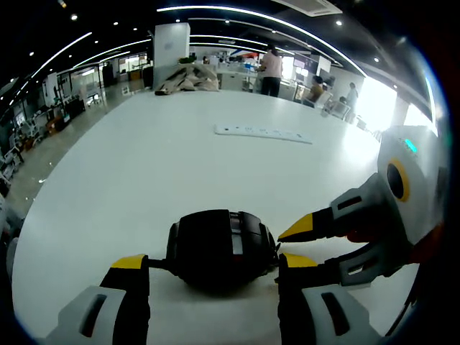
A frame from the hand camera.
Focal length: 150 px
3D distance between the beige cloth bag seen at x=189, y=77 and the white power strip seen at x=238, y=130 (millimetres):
652
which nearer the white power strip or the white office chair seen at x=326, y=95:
white power strip
